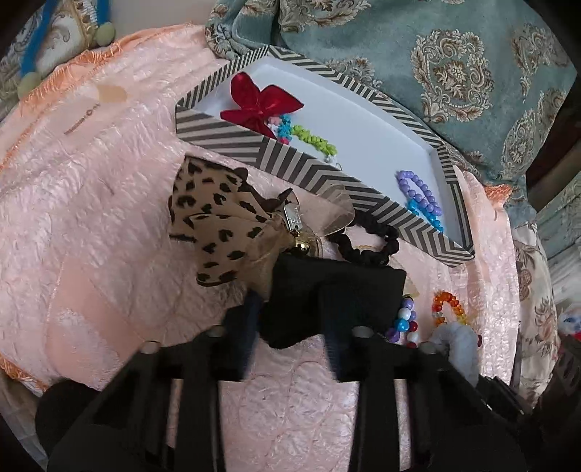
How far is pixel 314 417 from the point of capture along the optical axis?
0.104m

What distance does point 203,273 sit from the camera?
100mm

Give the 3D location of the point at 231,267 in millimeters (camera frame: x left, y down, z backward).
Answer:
(26, 14, -100)

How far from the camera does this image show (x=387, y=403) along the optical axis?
0.146 ft

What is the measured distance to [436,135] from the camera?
0.359 metres

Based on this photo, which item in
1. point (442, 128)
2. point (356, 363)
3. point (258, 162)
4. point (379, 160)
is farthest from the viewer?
point (442, 128)

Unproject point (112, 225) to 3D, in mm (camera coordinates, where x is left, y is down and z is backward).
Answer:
(115, -8, -114)

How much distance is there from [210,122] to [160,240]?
0.092 meters

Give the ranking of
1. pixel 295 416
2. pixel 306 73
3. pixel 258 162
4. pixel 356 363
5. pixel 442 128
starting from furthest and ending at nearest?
pixel 442 128
pixel 306 73
pixel 258 162
pixel 295 416
pixel 356 363

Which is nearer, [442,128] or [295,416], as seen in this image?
[295,416]

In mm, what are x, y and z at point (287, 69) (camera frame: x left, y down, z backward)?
(0, -256, -271)

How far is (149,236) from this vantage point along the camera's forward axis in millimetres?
122

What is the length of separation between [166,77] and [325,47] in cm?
27.4

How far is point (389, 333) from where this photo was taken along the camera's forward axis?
126mm

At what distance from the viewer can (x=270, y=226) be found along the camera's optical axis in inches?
4.27

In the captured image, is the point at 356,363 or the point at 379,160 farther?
the point at 379,160

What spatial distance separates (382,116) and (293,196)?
272mm

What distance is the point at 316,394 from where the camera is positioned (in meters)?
0.111

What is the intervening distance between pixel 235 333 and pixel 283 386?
60 mm

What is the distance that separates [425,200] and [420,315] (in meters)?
0.129

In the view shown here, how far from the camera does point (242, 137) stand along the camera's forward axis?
149 millimetres

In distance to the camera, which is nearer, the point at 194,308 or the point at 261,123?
the point at 194,308

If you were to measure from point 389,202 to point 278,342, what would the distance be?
0.430 feet
